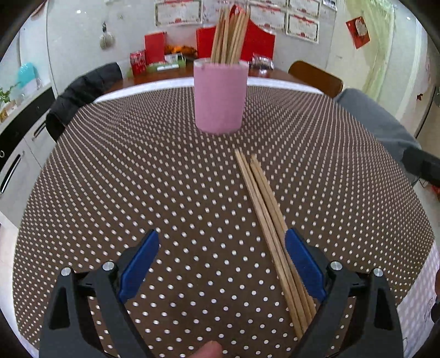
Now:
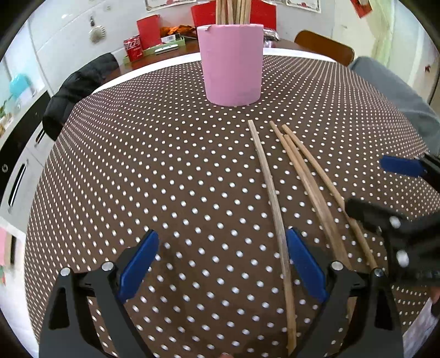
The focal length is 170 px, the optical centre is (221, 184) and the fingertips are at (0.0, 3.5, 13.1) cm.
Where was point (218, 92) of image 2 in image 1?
[205, 121]
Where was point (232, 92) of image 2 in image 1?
[216, 122]
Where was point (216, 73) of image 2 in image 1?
[204, 105]
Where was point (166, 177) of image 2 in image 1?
[157, 187]
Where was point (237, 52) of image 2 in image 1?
[225, 90]
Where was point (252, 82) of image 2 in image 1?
[234, 115]
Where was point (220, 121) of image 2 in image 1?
[203, 145]
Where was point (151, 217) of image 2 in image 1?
[147, 221]
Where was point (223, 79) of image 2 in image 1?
[210, 111]
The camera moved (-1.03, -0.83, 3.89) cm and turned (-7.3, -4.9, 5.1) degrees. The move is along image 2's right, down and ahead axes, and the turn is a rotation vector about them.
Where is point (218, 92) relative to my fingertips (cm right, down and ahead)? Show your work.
Match in image 1: (205, 121)
Lens distortion: too large to triangulate
Depth by eye ≈ 19.2 cm
Right of the camera ≈ -0.3 cm
Down from the camera ≈ -11.5 cm
Offset = (right, down, depth) - fingertips = (-0.3, -11.5, 19.2) - (0.0, 3.5, 13.1) = (-0.3, -15.0, 6.1) cm
Would closing now pinch that exact spot? no
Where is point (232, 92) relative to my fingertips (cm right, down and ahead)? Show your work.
Match in image 1: (216, 122)
Lens distortion: too large to triangulate
Depth by eye ≈ 18.7 cm
Right of the camera ≈ 1.4 cm
Down from the camera ≈ -11.4 cm
Offset = (right, down, depth) - fingertips = (1.4, -11.4, 18.7) - (0.0, 3.5, 13.1) = (1.4, -14.9, 5.6) cm
Would closing now pinch that exact spot? no
